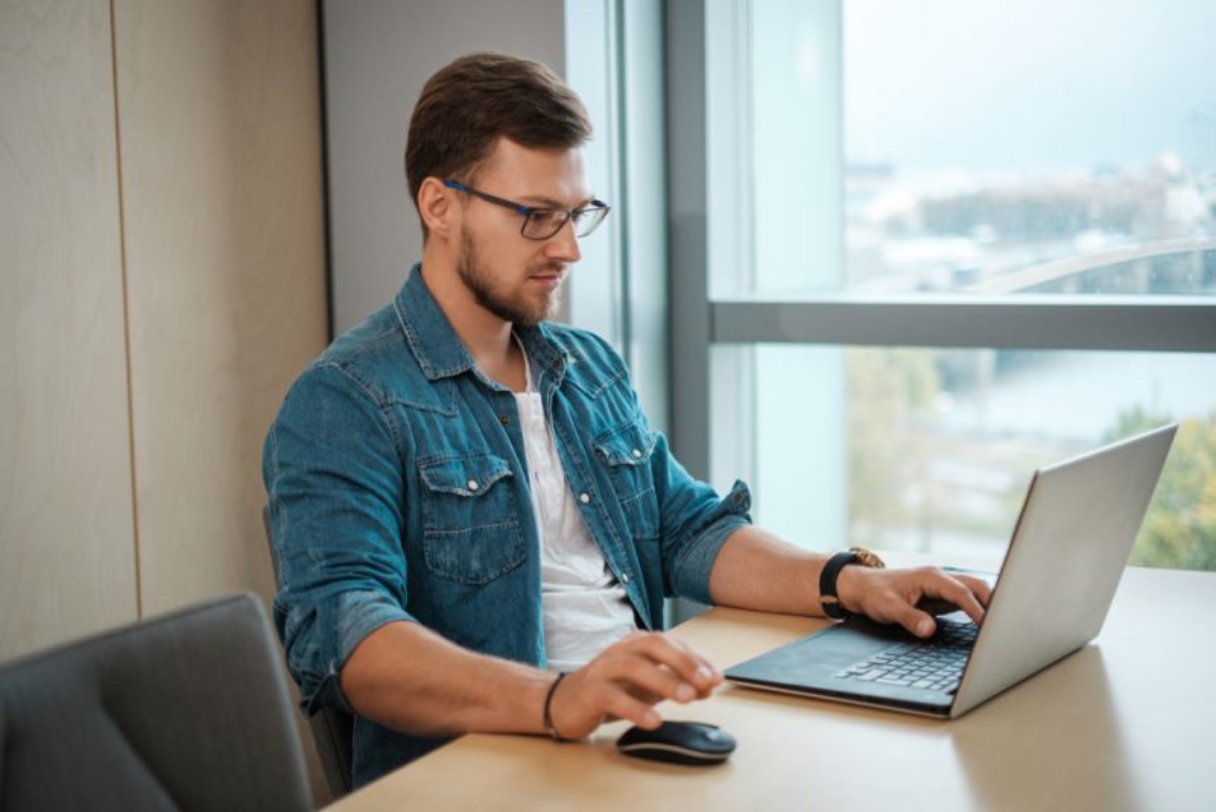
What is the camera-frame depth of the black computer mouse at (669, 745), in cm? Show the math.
Edges: (618, 738), (736, 748)
Real size across the view ≈ 10.5 cm
Size in the image = √((736 - 618)² + (748 - 738)²) = 118 px
Focal length ≈ 1360 px
Distance from the camera = focal length × real size / size in the image = 1360 × 10.5 / 118 = 121.0 cm
